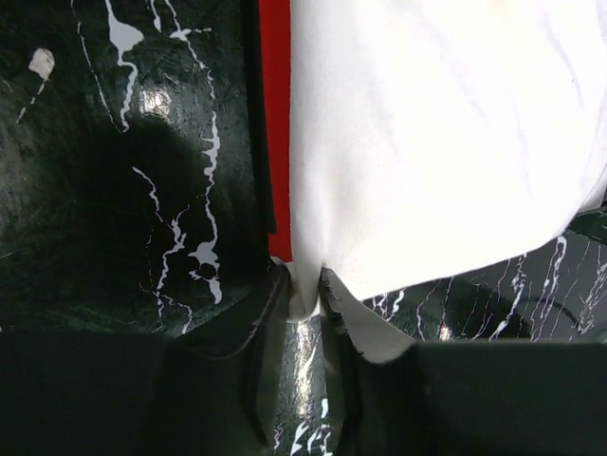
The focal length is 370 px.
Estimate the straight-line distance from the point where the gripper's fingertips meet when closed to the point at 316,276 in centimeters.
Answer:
0.8

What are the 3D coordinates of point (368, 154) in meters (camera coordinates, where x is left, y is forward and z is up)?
(-0.026, 0.150, 0.031)

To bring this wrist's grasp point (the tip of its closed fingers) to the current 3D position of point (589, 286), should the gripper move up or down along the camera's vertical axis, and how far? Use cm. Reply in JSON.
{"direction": "down", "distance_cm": 3.3}

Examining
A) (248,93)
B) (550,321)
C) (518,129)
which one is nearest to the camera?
(248,93)

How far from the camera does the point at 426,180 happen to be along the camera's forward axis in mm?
174

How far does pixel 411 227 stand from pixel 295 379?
0.306ft

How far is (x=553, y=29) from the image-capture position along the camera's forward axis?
18.7cm

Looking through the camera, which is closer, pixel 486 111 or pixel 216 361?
pixel 216 361

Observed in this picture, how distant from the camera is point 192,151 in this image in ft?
0.382

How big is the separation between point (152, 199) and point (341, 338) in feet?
0.243

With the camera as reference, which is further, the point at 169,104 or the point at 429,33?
the point at 429,33

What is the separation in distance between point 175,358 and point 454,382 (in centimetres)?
2.7

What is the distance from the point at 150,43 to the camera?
10.0 cm

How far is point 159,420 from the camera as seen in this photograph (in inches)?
1.36

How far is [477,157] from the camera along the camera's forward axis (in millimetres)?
187

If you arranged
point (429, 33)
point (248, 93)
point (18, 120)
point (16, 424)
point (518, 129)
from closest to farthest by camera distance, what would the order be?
point (16, 424)
point (18, 120)
point (248, 93)
point (429, 33)
point (518, 129)

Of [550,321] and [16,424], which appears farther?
[550,321]

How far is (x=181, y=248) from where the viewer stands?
126 mm

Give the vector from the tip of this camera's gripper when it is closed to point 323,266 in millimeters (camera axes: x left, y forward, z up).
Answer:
(-10, 6, 5)

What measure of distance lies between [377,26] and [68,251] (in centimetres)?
12.7

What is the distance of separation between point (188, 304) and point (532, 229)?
0.726 feet

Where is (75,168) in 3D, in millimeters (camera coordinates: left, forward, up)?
(64, 102, 17)

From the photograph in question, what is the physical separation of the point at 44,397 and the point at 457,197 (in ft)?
0.628

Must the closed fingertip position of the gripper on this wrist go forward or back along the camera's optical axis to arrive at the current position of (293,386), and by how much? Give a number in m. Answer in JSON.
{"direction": "forward", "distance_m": 0.033}

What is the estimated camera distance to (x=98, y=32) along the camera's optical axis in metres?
0.093

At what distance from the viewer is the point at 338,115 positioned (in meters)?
0.137

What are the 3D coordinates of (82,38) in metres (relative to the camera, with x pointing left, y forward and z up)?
(0.056, 0.092, 0.049)
